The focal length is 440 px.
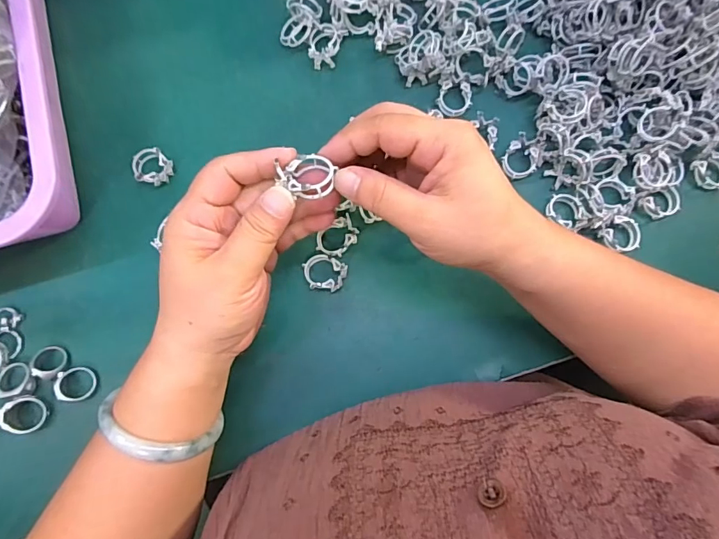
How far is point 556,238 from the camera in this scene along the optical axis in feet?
0.758

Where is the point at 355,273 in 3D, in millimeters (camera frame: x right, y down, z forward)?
(-3, 3, 326)

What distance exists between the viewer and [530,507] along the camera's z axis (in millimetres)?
184

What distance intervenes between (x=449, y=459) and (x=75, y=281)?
29.3 centimetres

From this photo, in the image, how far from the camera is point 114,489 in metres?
0.234

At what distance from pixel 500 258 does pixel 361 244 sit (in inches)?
4.96

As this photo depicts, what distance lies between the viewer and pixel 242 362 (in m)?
0.313

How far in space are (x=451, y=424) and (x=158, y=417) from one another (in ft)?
0.527

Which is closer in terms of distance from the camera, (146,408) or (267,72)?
(146,408)

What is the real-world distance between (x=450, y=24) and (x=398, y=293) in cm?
21.7

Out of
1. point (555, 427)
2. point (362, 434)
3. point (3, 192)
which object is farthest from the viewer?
point (3, 192)

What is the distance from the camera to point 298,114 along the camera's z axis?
1.173ft

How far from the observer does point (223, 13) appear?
368 mm

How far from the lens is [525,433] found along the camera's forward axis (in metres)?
0.214

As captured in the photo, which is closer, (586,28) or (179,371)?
(179,371)

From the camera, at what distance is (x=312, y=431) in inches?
10.74

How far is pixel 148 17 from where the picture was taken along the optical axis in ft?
1.205

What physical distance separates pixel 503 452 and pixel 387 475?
56mm

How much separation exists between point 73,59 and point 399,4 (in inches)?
10.60

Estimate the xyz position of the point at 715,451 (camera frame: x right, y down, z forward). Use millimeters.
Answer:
(153, 78, 188)

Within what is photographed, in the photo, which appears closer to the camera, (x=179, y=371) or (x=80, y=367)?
(x=179, y=371)

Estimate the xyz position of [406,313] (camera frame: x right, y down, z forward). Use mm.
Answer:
(35, 33, 321)

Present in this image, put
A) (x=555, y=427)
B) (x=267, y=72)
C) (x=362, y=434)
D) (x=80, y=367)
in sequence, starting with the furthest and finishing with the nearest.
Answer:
(x=267, y=72) > (x=80, y=367) > (x=362, y=434) > (x=555, y=427)
